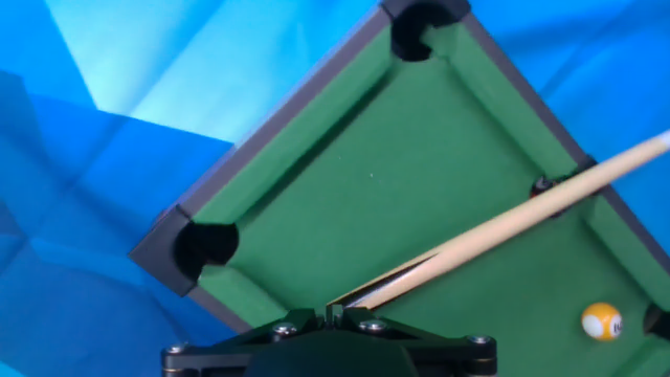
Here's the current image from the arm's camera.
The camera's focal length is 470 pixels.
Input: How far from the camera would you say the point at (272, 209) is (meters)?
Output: 0.290 meters
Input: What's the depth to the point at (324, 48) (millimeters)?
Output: 328 millimeters
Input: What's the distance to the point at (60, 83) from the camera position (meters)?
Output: 0.303 meters
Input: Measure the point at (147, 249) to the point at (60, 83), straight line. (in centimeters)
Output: 13.0 centimeters
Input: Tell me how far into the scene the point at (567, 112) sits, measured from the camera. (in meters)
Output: 0.369 meters
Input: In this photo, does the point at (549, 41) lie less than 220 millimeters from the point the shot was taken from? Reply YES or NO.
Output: NO
